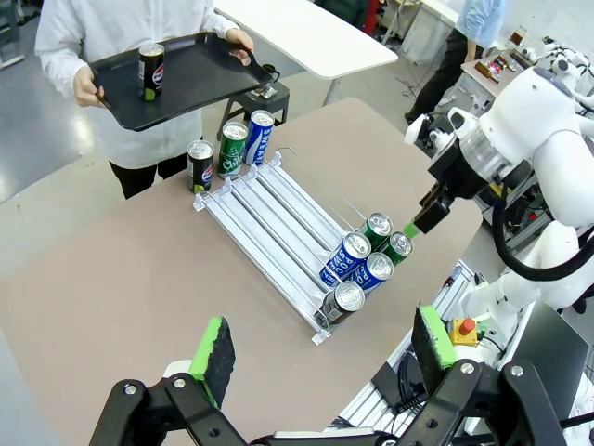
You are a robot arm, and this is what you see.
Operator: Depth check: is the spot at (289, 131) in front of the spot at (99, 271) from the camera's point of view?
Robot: Nope.
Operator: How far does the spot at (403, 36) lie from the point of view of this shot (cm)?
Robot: Roughly 345.2 cm.
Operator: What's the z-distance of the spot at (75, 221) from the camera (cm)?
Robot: 143.4 cm.
